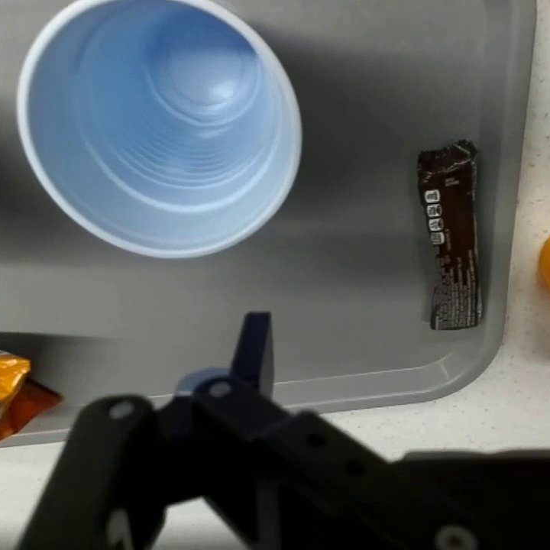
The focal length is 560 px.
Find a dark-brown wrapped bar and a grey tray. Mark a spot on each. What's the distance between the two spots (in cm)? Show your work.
Dark-brown wrapped bar: at (454, 237), depth ≈ 32.8 cm
Grey tray: at (129, 305), depth ≈ 36.7 cm
Offset in the image plane ≈ 20.7 cm
Depth offset = 36.7 - 32.8 = 3.9 cm
Total distance = sqrt(offset in the image plane^2 + depth offset^2) = sqrt(20.7^2 + 3.9^2) = 21.1 cm
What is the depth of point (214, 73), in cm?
28.9
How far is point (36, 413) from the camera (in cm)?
37.8
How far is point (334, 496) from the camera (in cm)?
8.1
